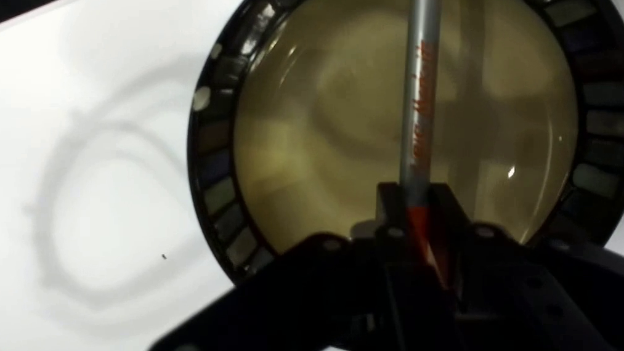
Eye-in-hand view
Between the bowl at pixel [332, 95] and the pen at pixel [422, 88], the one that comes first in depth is the pen.
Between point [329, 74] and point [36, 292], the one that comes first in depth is point [329, 74].
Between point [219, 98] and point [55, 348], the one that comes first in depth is point [219, 98].
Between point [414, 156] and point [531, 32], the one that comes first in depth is point [414, 156].
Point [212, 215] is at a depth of 20.7 cm.
